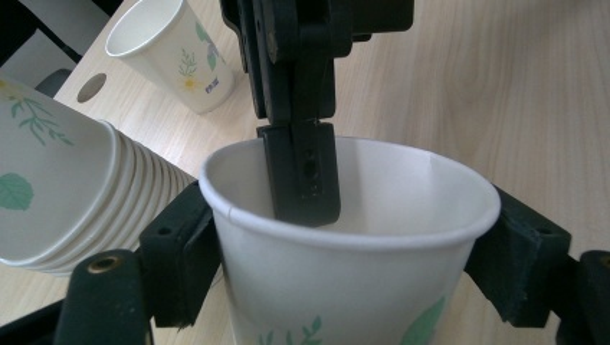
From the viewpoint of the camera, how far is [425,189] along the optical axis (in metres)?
0.09

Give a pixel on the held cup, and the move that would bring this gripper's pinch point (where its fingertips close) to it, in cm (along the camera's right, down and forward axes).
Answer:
(65, 194), offset (-9.9, 0.1, 0.2)

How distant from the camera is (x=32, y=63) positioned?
1226 mm

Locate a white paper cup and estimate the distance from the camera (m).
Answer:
(346, 286), 0.055 m

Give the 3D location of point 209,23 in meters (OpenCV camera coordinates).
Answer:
(-0.111, -0.172, 0.359)

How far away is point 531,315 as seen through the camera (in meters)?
0.07

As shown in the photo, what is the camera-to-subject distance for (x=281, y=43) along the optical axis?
7.6 centimetres

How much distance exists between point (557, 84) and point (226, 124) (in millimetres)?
226

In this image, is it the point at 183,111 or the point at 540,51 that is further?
the point at 183,111

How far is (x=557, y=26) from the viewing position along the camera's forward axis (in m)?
0.18

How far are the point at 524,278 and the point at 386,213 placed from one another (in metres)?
0.04

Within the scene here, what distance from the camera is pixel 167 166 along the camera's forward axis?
16.8 cm

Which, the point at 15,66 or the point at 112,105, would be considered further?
the point at 15,66

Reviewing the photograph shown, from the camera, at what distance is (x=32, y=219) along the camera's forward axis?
111 millimetres

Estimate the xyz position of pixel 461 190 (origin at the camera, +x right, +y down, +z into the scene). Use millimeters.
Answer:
(42, 5, 85)

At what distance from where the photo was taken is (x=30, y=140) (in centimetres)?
10.7

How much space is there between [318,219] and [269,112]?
0.04 m

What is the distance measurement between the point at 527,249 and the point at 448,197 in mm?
25

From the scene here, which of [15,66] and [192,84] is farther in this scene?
[15,66]
